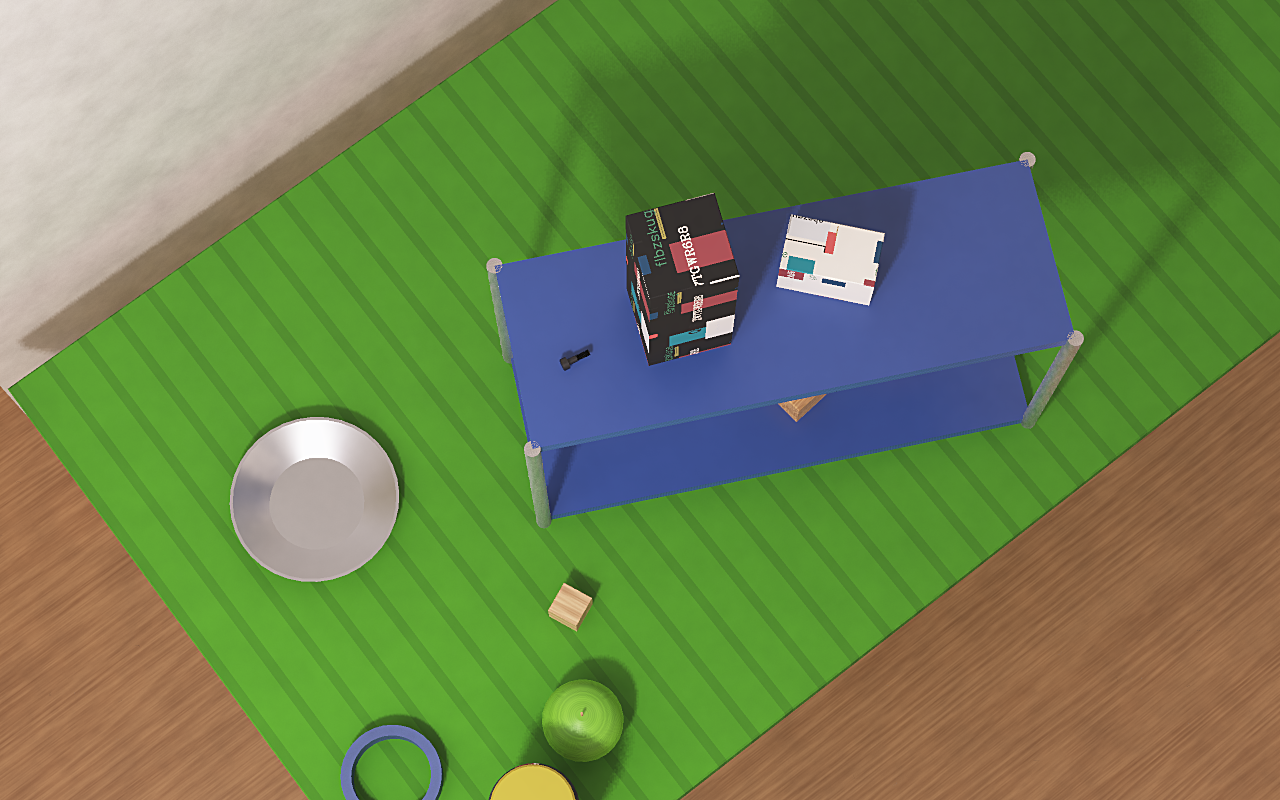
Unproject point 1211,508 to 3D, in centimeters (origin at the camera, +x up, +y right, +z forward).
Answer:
(-14.9, 78.3, 345.9)

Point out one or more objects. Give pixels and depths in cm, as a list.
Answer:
- block (570, 607): 243.9 cm
- box (830, 259): 220.8 cm

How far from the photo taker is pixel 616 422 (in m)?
2.22

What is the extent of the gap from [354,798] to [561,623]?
0.26 meters

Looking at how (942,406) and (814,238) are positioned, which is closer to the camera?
(814,238)

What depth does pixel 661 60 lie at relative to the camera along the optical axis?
2.62 meters

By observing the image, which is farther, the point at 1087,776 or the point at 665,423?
the point at 1087,776

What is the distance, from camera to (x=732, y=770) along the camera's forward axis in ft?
11.03

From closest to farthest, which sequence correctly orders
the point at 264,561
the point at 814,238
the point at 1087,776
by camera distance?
the point at 814,238 → the point at 264,561 → the point at 1087,776

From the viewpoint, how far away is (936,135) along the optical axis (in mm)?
2602

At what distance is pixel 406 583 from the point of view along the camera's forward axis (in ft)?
8.12

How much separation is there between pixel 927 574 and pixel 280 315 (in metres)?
0.70

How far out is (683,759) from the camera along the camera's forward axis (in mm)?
2431

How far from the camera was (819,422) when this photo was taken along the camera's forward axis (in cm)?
250.4

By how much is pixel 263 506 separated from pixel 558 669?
33.3cm

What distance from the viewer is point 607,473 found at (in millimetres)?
2490

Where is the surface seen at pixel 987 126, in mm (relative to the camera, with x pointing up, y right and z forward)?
(282, 358, 2605)

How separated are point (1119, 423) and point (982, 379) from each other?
0.473 ft
